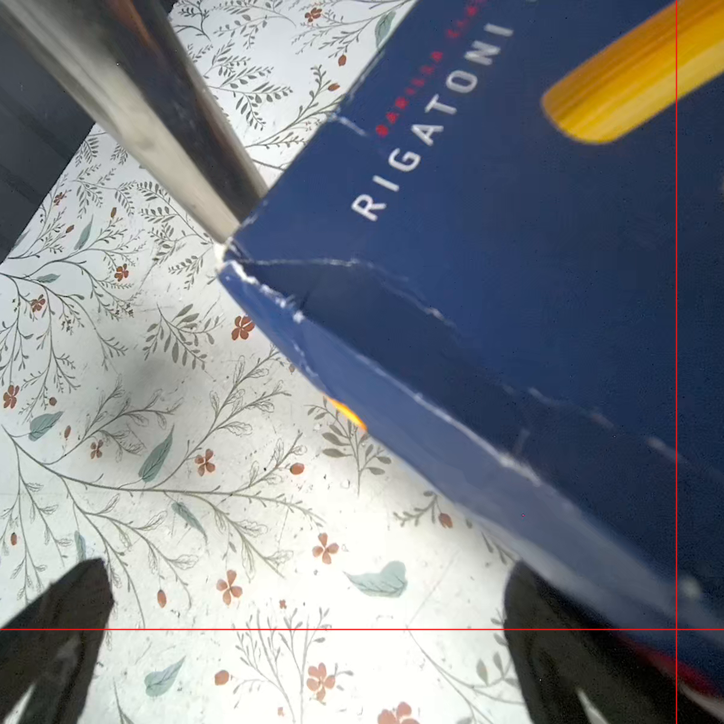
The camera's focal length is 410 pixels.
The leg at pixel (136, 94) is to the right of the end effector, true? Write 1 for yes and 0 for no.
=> 0
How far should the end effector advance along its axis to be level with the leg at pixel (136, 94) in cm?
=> roughly 4.7 cm
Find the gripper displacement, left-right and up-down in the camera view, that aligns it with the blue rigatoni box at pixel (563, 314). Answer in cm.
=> right by 4.2 cm; up by 6.4 cm
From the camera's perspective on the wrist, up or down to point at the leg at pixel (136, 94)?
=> up
